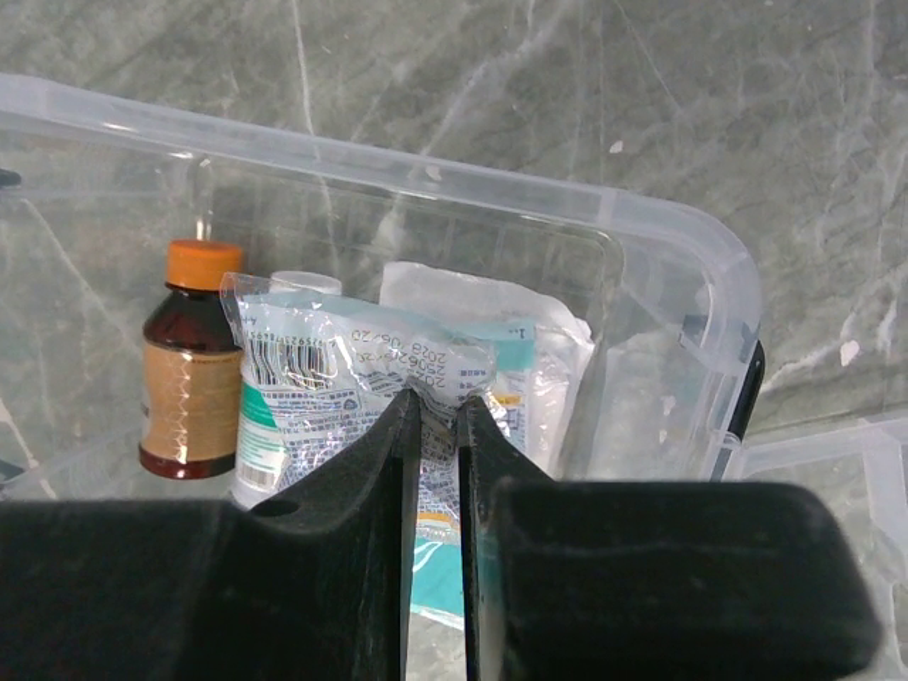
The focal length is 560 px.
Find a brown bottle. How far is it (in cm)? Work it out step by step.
Pixel: (190, 400)
Opposite edges: (188, 479), (196, 242)
Apparent size = sqrt((196 - 188)**2 + (479 - 242)**2) = 237 px
True size ~ 10.0 cm
Distance = focal length * true size / apparent size = 560 * 10.0 / 237 = 23.6 cm
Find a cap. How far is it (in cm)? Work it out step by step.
Pixel: (196, 263)
Opposite edges: (202, 290), (206, 242)
Apparent size = sqrt((206 - 202)**2 + (290 - 242)**2) = 48 px
True size ~ 2.0 cm
Distance = focal length * true size / apparent size = 560 * 2.0 / 48 = 23.3 cm
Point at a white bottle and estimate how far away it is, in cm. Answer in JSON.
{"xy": [260, 443], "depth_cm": 22.6}
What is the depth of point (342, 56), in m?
0.232
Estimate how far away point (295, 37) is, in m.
0.233
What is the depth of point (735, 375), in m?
0.125
